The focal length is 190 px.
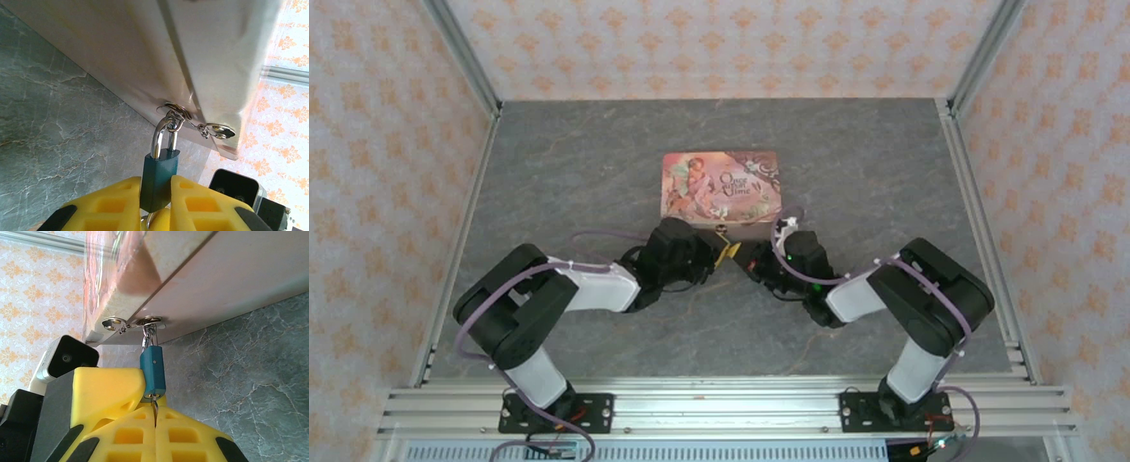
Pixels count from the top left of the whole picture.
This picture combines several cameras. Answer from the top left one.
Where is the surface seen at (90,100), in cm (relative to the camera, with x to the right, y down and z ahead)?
(-3.8, -1.0, 11.6)

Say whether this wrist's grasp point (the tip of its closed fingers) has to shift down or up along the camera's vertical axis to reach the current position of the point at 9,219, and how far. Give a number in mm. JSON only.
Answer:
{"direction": "down", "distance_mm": 18}

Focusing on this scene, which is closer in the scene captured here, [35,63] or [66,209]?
[66,209]

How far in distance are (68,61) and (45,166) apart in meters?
0.06

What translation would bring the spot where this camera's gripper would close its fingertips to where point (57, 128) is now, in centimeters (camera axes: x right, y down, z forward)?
(-5.2, -2.8, 0.8)

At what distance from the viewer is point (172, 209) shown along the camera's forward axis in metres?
0.07

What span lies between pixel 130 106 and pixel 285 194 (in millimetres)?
637

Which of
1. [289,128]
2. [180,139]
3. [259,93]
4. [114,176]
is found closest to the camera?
[114,176]

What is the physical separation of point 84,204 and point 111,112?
7.8 cm

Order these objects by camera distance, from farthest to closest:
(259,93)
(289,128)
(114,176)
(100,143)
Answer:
(259,93)
(289,128)
(114,176)
(100,143)

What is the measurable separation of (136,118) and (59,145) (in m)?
0.07

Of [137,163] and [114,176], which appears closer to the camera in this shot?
[114,176]

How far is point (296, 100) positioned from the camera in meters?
0.64

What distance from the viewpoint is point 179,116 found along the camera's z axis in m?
0.09

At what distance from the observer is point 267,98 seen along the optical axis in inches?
26.71

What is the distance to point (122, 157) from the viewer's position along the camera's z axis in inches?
6.57

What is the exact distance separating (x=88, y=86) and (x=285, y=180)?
2.227 feet

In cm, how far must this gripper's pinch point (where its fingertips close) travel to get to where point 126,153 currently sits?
8.1

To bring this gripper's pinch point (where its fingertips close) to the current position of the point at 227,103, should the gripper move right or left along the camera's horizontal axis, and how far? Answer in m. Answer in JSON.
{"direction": "right", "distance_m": 0.025}

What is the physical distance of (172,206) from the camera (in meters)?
0.07

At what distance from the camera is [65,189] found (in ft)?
0.40

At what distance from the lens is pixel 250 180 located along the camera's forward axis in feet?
0.54

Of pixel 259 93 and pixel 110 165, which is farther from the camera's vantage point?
pixel 259 93

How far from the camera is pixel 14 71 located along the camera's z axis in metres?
0.08

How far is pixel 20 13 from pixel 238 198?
0.625 feet

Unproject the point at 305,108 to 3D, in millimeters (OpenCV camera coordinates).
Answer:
(508, -23, 623)

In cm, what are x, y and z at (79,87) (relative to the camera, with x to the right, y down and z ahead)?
(-4.1, -1.6, 10.6)
